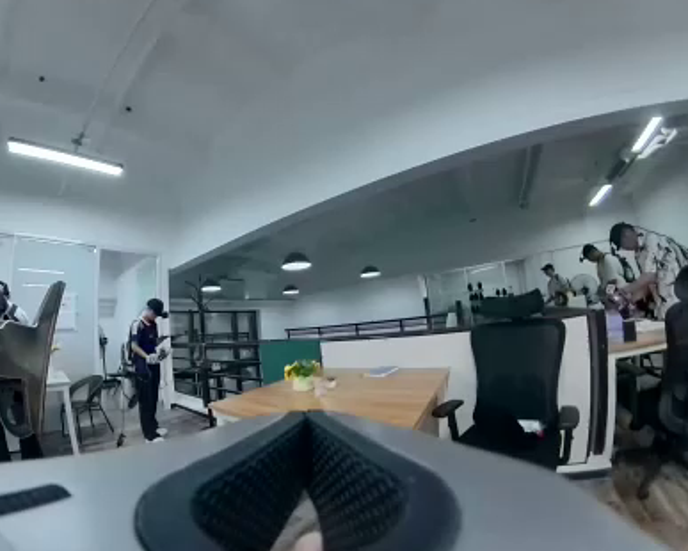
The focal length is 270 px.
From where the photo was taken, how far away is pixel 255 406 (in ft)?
3.785

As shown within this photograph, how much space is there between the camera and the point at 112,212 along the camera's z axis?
2993 mm

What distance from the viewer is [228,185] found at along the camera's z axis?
300.1cm

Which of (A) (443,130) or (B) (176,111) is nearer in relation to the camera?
(A) (443,130)

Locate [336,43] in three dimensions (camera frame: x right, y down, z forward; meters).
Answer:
(0.001, -2.339, 2.233)

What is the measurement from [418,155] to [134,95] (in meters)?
3.077

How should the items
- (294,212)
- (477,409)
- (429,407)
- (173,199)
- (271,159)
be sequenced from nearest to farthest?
(429,407)
(477,409)
(294,212)
(271,159)
(173,199)

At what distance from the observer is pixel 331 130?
7.421 feet

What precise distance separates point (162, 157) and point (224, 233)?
170.3cm

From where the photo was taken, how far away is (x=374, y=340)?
1.852 m

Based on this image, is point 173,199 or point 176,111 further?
point 173,199

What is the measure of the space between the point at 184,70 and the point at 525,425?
3.962 metres

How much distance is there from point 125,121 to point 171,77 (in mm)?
917

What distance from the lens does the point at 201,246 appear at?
3.197 m

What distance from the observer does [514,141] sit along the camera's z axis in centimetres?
156.5

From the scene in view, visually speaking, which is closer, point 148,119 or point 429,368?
point 429,368

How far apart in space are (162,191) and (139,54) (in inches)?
91.80

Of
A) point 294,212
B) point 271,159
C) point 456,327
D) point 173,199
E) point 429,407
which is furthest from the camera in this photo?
point 173,199

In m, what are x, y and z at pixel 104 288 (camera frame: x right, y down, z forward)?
(-4.638, 0.242, 3.988)

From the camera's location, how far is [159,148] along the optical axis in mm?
2980

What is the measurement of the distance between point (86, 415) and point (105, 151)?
3553 mm

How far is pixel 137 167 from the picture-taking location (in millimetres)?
3142

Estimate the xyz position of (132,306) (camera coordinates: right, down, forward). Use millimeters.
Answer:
(-3689, 542, 3815)
